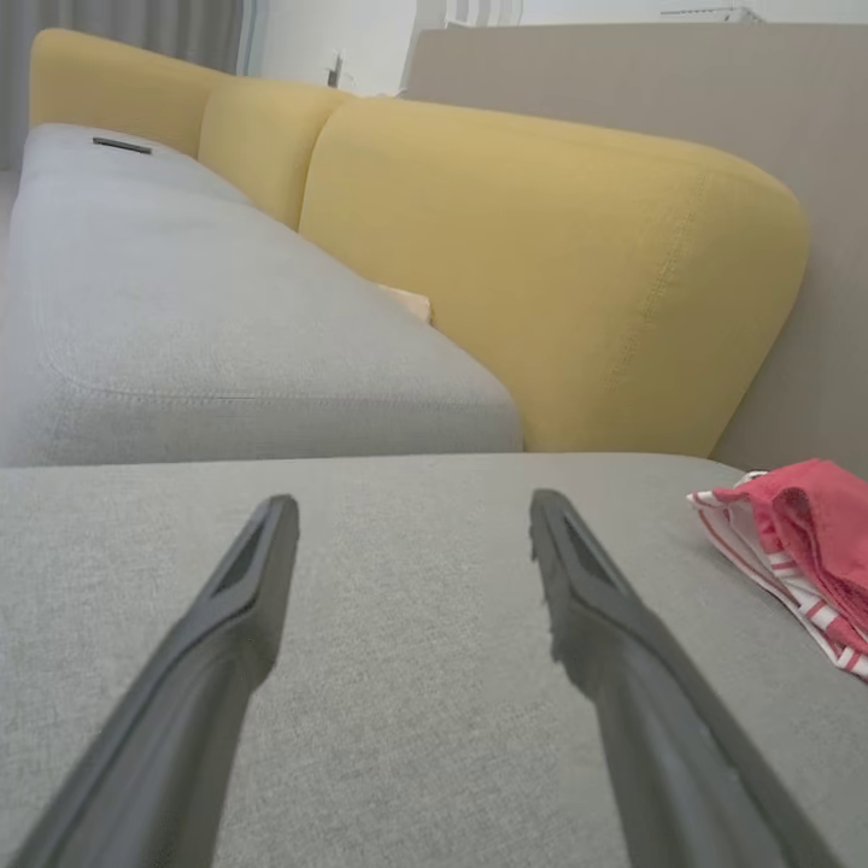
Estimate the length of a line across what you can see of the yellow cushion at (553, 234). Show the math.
True span ≈ 44.1 cm
Endpoints: (524, 428), (570, 124)
Apparent span = √((570 - 524)² + (428 - 124)²) = 307 px
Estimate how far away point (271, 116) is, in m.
1.69
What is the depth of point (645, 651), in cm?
7.1
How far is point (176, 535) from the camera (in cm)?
28.6
